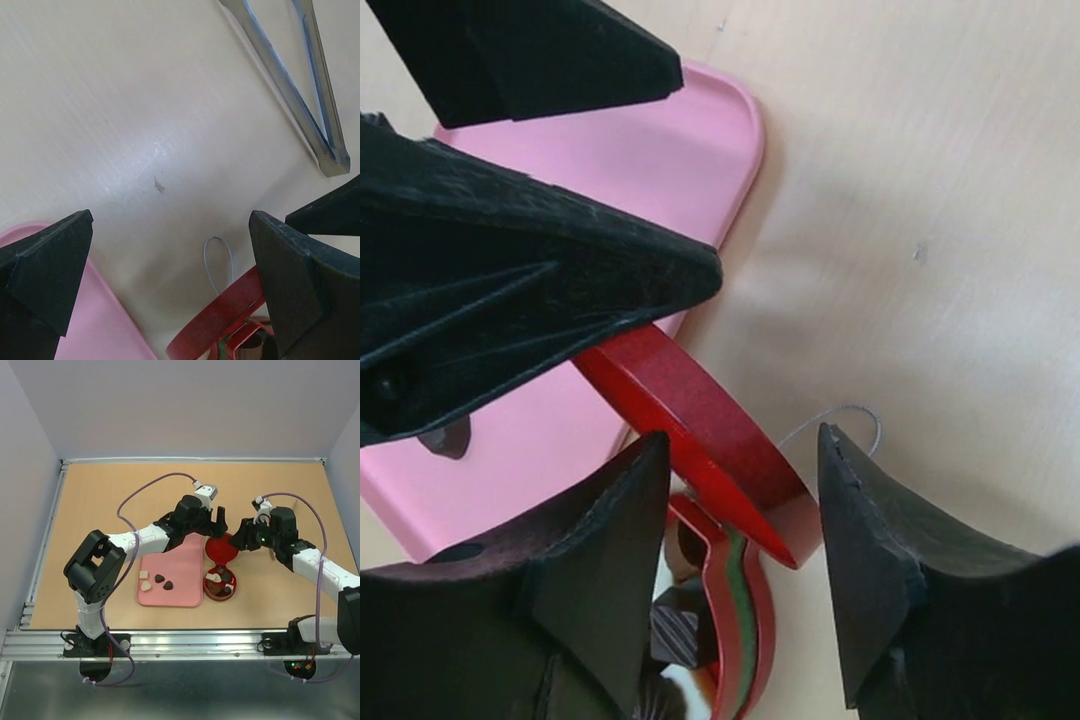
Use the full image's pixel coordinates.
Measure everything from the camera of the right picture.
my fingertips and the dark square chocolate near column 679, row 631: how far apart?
~0.120 metres.
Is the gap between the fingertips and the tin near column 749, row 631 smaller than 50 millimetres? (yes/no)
No.
